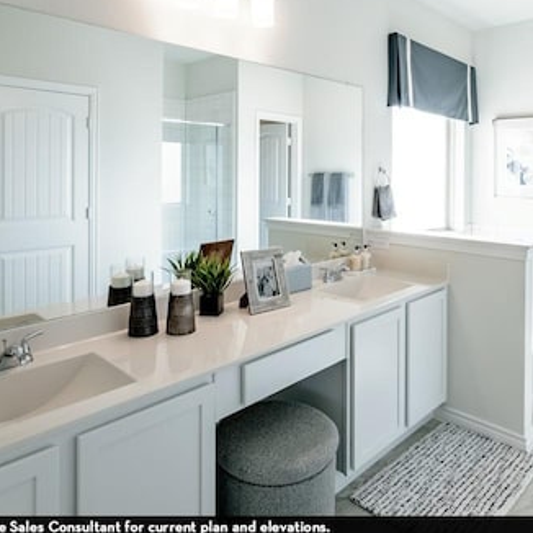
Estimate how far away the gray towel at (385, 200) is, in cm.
295.5
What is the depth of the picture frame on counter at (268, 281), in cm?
204.3
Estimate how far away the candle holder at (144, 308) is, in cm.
166.4
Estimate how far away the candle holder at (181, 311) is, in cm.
168.7
